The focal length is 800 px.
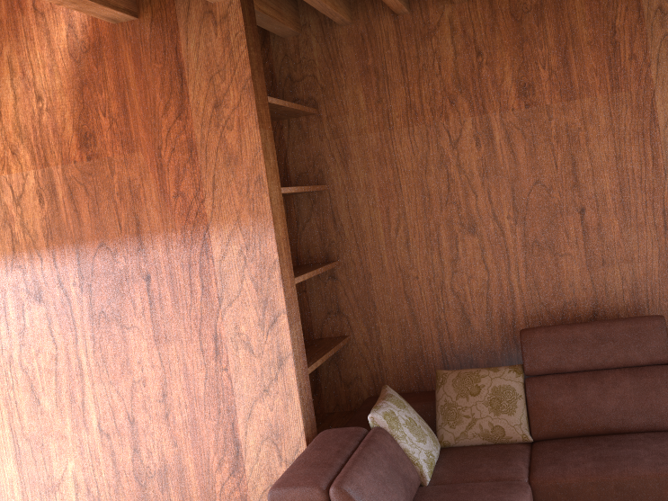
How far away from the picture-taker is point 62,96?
3.36m

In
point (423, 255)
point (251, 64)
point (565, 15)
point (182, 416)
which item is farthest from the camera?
point (423, 255)

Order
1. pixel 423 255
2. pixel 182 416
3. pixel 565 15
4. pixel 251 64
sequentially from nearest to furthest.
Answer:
1. pixel 251 64
2. pixel 182 416
3. pixel 565 15
4. pixel 423 255

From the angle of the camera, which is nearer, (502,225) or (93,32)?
(93,32)

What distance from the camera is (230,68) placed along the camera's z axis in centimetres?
315

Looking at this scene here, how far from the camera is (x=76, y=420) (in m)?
3.48

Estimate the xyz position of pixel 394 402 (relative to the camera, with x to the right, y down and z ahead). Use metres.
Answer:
(0.25, 0.63, 3.33)

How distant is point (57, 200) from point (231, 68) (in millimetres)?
941

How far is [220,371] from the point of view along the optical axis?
10.8 feet

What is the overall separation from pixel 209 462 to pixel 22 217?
1303 millimetres

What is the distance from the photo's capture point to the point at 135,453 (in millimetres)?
3421

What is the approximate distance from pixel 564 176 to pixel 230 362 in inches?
67.9

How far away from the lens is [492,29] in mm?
3666

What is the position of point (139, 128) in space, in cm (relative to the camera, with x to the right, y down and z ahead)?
(-79, -50, 327)

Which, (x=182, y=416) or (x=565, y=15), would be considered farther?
(x=565, y=15)

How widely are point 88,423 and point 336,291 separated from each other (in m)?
1.28

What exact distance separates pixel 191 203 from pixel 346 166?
3.13 ft

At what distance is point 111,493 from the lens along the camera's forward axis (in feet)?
11.4

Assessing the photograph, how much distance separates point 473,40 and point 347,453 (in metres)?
1.99

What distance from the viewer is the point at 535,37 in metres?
3.62

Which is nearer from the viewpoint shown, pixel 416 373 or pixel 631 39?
pixel 631 39

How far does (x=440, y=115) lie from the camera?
12.4ft

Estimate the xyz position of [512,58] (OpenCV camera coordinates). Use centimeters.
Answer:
(83, -90, 365)
